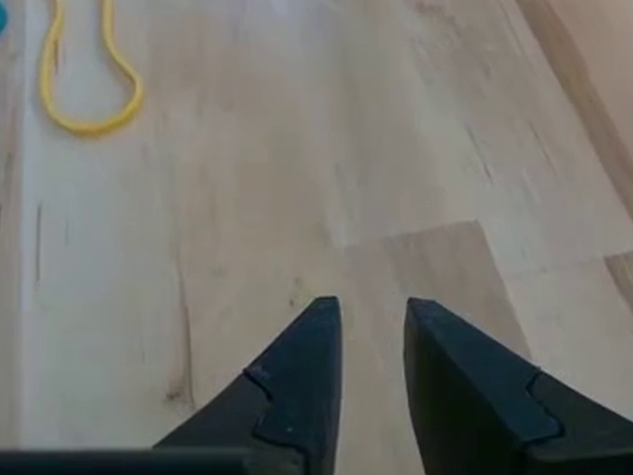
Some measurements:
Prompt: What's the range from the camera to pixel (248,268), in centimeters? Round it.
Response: That's 17 centimeters.

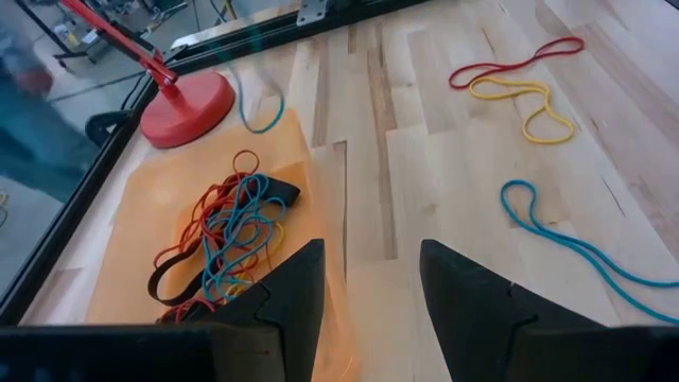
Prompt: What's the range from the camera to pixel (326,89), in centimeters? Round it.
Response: That's 46 centimeters.

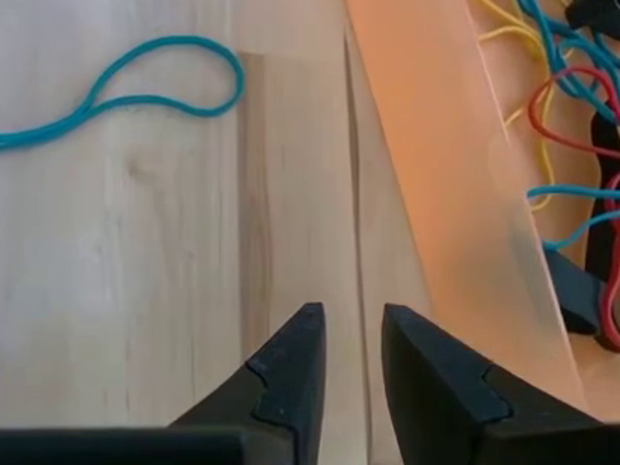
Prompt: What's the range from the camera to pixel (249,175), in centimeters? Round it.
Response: That's 18 centimeters.

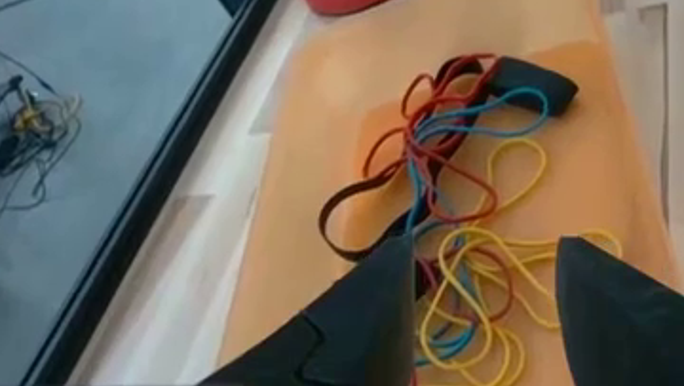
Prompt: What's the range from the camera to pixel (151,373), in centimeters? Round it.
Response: That's 39 centimeters.

